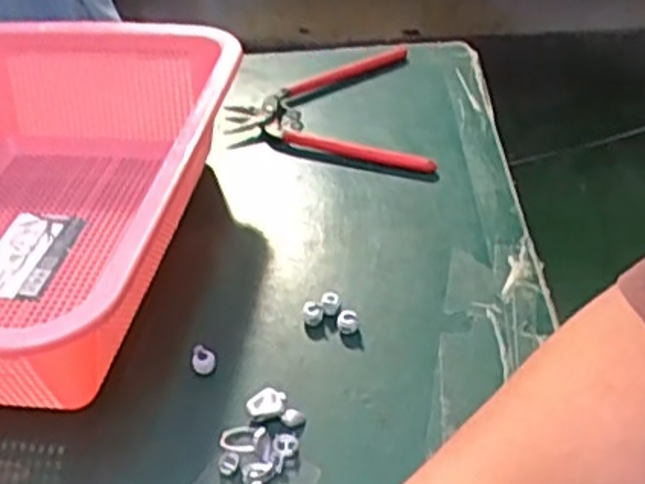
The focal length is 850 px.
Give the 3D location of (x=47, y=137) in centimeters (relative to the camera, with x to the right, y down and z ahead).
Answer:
(-17.2, -6.5, 53.9)

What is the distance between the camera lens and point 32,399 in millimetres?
376

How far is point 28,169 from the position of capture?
0.531m

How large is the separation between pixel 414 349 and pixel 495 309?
1.84 inches

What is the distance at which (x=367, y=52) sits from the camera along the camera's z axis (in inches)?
24.50

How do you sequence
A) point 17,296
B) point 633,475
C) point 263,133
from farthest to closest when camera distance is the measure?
1. point 263,133
2. point 17,296
3. point 633,475

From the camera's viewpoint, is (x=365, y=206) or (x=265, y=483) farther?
(x=365, y=206)

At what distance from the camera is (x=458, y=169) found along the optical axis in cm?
50.7

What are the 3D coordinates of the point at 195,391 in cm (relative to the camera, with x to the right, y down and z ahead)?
(-5.8, 6.8, 38.8)

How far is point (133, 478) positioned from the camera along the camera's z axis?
0.353m

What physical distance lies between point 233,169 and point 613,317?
0.289m

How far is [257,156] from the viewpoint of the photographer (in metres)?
0.541

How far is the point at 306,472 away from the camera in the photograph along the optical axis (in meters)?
0.348

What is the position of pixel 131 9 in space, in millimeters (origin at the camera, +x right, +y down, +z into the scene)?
(-467, -567, 2093)

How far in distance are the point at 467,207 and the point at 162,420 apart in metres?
0.205

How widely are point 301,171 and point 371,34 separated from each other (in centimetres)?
175.4

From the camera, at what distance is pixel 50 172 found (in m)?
0.526

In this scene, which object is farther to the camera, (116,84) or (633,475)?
(116,84)

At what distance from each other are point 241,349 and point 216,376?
0.020m

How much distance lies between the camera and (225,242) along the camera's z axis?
0.470 meters

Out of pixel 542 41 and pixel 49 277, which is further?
pixel 542 41

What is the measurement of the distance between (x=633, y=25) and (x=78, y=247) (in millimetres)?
2331

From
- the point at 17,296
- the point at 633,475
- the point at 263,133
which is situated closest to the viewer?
the point at 633,475
